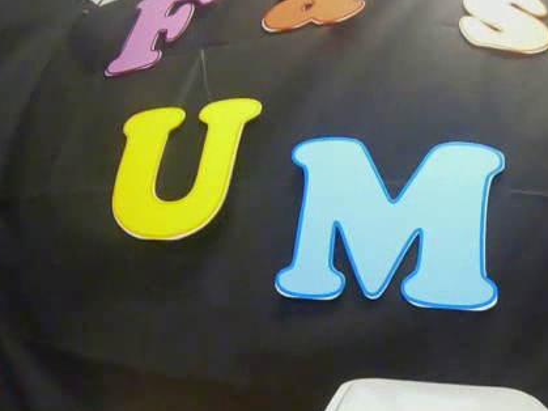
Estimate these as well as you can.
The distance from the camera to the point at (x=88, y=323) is 78.7 cm.
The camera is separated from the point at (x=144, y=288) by 74.9 cm.
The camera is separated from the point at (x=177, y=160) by 77.3 cm.
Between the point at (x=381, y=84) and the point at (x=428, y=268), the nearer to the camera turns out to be the point at (x=428, y=268).
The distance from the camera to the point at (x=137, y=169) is 79.1 cm.
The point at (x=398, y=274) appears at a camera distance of 58.4 cm.
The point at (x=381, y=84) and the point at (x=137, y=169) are 47.5 cm apart.
